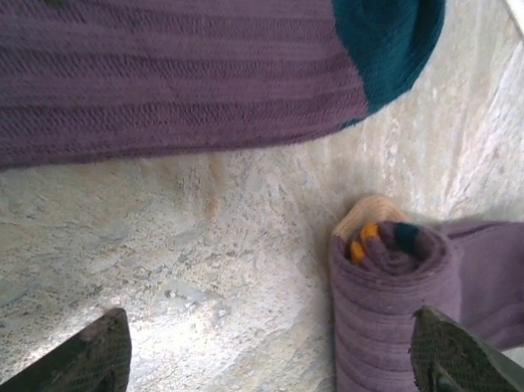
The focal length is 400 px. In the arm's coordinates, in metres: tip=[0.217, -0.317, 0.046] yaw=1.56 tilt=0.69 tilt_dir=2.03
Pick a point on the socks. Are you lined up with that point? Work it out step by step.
Socks: at (137, 61)
Where the gripper would land if lowered straight down: (200, 278)
Gap right in the image ≈ -0.019 m
Gap up in the image ≈ 0.065 m
Image right, in the arm's axes = (cos(yaw), sin(yaw)) = (cos(1.56), sin(1.56)) = (0.011, 1.000)
Image up, in the arm's axes = (-sin(yaw), cos(yaw)) = (-1.000, 0.011)
Move = gap right · image right + gap up · image up = -0.019 · (0.011, 1.000) + 0.065 · (-1.000, 0.011) = (-0.065, -0.018) m
Target = tip + move = (0.217, -0.317) + (-0.065, -0.018) = (0.152, -0.335) m
Distance to move = √((-0.065)² + (-0.018)²) = 0.067 m
Lined up (within 0.02 m)? 0.067 ≥ 0.02, so no
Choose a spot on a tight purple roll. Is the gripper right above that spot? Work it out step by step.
Tight purple roll: at (383, 323)
Where the gripper would land if lowered straight down: (200, 278)
Gap right in the image ≈ 0.056 m
Gap up in the image ≈ -0.021 m
Image right, in the arm's axes = (cos(yaw), sin(yaw)) = (cos(1.56), sin(1.56)) = (0.011, 1.000)
Image up, in the arm's axes = (-sin(yaw), cos(yaw)) = (-1.000, 0.011)
Move = gap right · image right + gap up · image up = 0.056 · (0.011, 1.000) + (-0.021) · (-1.000, 0.011) = (0.022, 0.056) m
Target = tip + move = (0.217, -0.317) + (0.022, 0.056) = (0.239, -0.261) m
Distance to move = √(0.022² + 0.056²) = 0.060 m
Lined up (within 0.02 m)? 0.060 ≥ 0.02, so no
